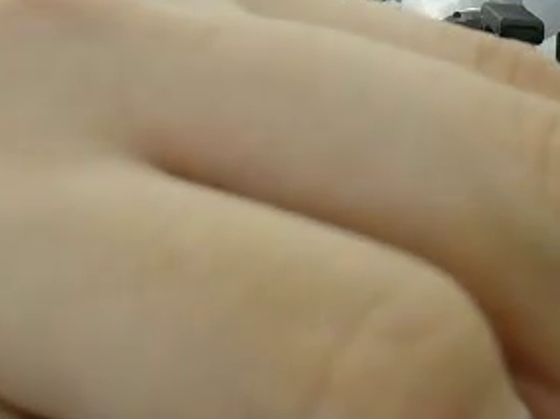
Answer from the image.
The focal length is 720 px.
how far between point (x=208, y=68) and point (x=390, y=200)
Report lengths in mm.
21 millimetres
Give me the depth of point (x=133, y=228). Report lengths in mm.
63 millimetres
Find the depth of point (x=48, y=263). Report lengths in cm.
6.2 centimetres
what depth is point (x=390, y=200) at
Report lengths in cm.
6.4 centimetres
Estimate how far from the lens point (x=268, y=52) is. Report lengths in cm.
6.7 centimetres
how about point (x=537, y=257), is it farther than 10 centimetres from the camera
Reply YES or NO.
NO
